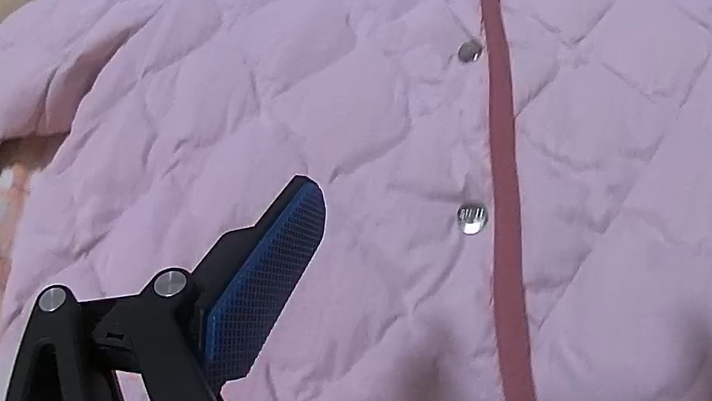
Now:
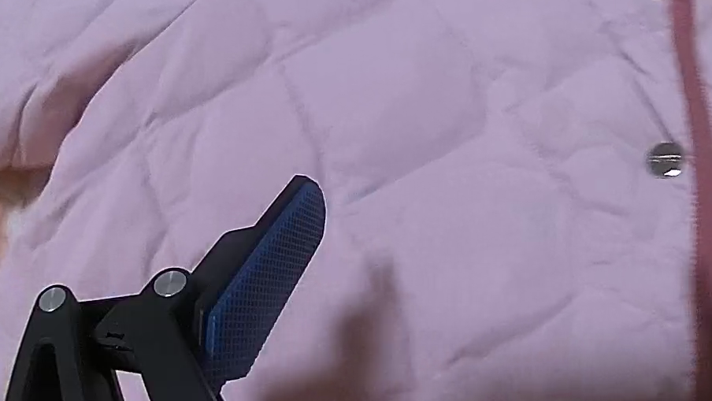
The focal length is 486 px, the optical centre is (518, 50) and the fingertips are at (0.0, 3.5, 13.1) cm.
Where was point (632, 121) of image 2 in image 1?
[444, 31]
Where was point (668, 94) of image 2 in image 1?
[471, 14]
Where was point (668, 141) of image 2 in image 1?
[470, 41]
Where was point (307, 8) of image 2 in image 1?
out of view
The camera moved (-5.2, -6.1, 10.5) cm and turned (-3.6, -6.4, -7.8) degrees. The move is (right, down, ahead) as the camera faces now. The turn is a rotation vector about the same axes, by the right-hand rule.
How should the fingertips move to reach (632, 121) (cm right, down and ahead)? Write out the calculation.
Match in image 1: (444, 31)
Lens distortion: small
Corrected for the turn = (444, 31) rotated by (3.6, 6.4, 7.8) degrees = (504, -5)
Parallax in x = 504 - 632 = -128 px
Pixels from centre = 504 - 518 = -14 px
Depth = (focal length * move right - pixels from centre * move ahead) / parallax = (486 * (-5.2) - (-14) * 10.5) / (-128) = (-2527.2 - (-147)) / (-128) = -2380.2 / (-128) = 18.6 cm
Right of the camera ~ 4.5 cm
Down from the camera ~ 2.8 cm
From the fingertips = (right, down, depth) - fingertips = (4.5, 2.8, 18.6) - (0.0, 3.5, 13.1) = (4.5, -0.7, 5.5) cm
Between the fingers? no
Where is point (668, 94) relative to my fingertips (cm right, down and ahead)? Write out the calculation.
Match in image 1: (471, 14)
Lens distortion: small
Corrected for the turn = (471, 14) rotated by (3.6, 6.4, 7.8) degrees = (533, -19)
Parallax in x = 533 - 668 = -135 px
Pixels from centre = 533 - 518 = 15 px
Depth = (focal length * move right - pixels from centre * move ahead) / parallax = (486 * (-5.2) - 15 * 10.5) / (-135) = (-2527.2 - 157.5) / (-135) = -2684.7 / (-135) = 19.9 cm
Right of the camera ~ 6.4 cm
Down from the camera ~ 1.9 cm
From the fingertips = (right, down, depth) - fingertips = (6.4, 1.9, 19.9) - (0.0, 3.5, 13.1) = (6.4, -1.6, 6.8) cm
Between the fingers? no
